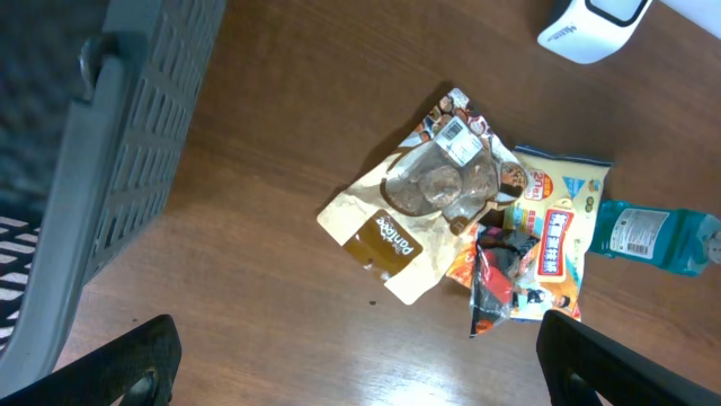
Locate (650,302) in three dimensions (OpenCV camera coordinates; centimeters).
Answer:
(43.4, 14.9, 54.5)

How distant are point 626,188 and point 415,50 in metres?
0.364

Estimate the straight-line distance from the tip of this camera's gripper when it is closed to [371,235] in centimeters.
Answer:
32.7

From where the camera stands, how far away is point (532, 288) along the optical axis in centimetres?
45.8

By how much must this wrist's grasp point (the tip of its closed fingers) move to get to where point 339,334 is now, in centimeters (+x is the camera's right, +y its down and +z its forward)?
(-2.7, 12.7, 35.4)

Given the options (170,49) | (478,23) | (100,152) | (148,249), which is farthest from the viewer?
(478,23)

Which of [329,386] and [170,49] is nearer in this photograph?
[170,49]

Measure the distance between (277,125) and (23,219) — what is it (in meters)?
0.253

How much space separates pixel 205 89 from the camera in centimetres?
39.3

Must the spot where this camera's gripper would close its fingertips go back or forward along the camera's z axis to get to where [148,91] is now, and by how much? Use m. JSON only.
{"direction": "forward", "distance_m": 0.105}

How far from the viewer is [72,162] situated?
5.17 inches

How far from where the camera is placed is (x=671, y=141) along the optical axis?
20.83 inches

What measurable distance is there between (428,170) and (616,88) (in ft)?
1.014

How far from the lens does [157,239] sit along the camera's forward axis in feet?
1.297

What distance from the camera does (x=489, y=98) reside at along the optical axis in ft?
1.520

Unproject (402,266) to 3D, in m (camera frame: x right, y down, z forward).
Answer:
(0.047, 0.073, 0.428)

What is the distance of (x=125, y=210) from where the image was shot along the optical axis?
0.239 metres

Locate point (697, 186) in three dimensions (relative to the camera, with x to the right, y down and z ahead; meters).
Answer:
(0.506, -0.026, 0.546)

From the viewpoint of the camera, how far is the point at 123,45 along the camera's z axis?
14.1 centimetres

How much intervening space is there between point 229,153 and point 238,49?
0.114m

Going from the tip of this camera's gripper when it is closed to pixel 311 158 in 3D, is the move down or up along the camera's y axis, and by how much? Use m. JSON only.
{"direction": "up", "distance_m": 0.086}

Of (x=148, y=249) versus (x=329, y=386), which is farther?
(x=329, y=386)

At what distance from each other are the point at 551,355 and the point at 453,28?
0.442 m

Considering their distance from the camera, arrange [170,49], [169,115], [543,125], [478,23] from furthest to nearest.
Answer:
[543,125] → [478,23] → [169,115] → [170,49]

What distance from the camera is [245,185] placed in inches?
16.16

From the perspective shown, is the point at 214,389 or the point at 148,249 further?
the point at 214,389

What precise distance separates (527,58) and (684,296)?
1.456 feet
